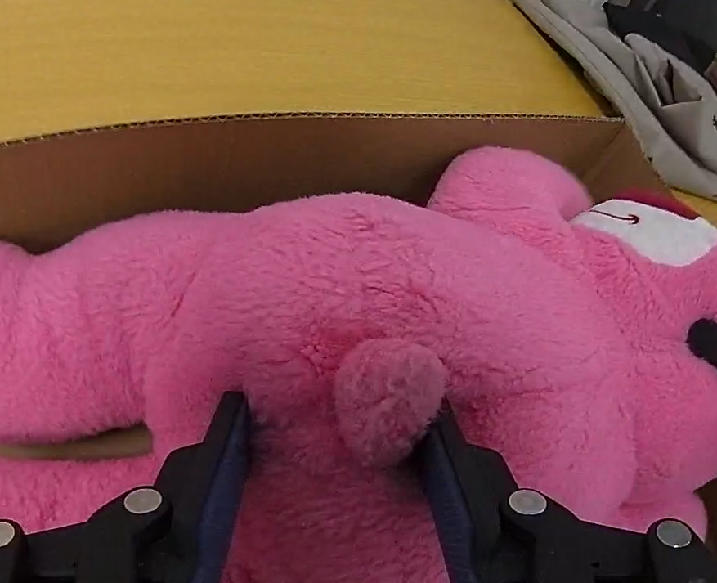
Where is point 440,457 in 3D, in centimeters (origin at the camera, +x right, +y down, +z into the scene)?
(1.6, 3.2, 9.4)

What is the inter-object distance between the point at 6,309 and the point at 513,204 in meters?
0.195

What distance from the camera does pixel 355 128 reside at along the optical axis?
205 mm

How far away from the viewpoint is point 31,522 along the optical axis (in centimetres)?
10.9

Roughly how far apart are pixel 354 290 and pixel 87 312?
84 mm

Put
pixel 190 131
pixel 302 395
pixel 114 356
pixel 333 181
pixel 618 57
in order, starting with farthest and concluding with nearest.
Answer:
pixel 618 57, pixel 333 181, pixel 190 131, pixel 114 356, pixel 302 395

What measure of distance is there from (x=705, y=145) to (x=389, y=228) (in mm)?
564

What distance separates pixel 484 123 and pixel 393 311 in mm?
156

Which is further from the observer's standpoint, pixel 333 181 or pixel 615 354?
pixel 333 181

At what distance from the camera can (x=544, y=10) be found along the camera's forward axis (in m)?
0.557

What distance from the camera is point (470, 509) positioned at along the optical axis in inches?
3.05

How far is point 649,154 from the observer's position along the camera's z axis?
17.03 inches

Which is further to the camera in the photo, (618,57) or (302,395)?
(618,57)

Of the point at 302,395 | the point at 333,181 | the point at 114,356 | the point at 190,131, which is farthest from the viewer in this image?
the point at 333,181

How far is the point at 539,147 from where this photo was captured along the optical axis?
0.272 metres

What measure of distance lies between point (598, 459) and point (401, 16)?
456 mm

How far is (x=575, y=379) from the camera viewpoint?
0.432ft

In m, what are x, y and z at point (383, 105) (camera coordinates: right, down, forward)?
(0.019, -0.138, 0.359)

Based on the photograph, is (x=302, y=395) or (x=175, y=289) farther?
(x=175, y=289)

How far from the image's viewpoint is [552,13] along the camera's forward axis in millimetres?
553

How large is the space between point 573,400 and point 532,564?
74 millimetres

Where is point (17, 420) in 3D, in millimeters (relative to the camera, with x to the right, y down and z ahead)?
(-110, 43, 133)

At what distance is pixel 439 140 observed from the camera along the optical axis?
0.234m
